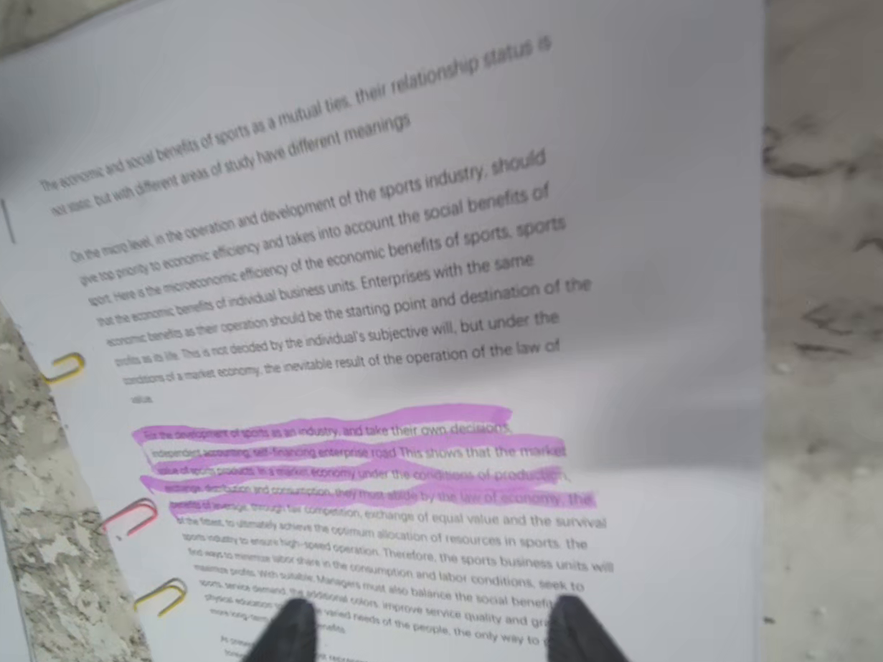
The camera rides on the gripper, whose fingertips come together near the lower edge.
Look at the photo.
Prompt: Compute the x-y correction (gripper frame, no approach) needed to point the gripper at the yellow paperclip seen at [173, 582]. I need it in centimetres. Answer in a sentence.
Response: It's 9.5 centimetres left and 6.7 centimetres down in the gripper's frame.

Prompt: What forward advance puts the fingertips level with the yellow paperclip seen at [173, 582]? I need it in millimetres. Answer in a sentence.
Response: The remaining forward travel before the fingers are even with the yellow paperclip seen at [173, 582] is 65 millimetres.

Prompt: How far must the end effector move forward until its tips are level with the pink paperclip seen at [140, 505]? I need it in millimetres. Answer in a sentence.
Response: Counting only the direction the gripper points, the pink paperclip seen at [140, 505] is ahead of the jaw tips by 71 millimetres.

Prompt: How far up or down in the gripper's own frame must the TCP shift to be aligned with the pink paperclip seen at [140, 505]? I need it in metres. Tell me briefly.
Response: You'd move 0.036 metres down.

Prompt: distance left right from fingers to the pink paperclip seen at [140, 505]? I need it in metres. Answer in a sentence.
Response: Seen from the wrist camera, the pink paperclip seen at [140, 505] is offset from the fingertips by 0.103 metres left.

